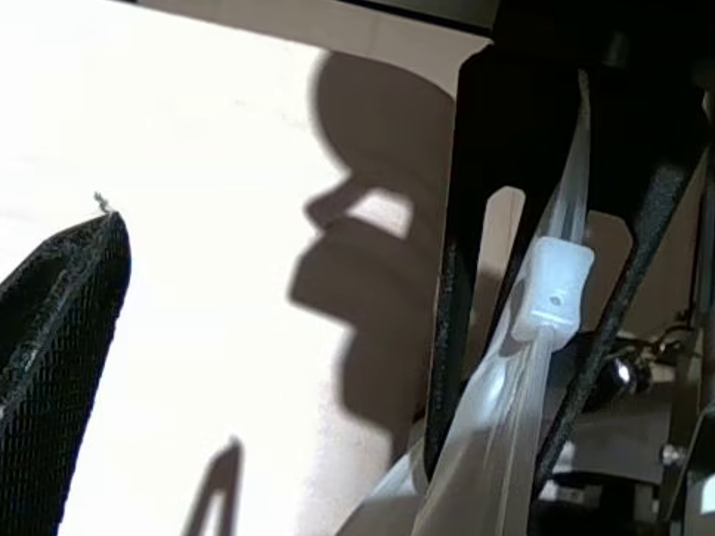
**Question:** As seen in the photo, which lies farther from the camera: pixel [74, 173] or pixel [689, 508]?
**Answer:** pixel [689, 508]

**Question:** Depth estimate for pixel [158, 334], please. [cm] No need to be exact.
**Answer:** roughly 32 cm

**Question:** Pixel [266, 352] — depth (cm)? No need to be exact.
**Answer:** roughly 32 cm

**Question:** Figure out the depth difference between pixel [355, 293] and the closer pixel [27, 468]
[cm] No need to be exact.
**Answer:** roughly 24 cm

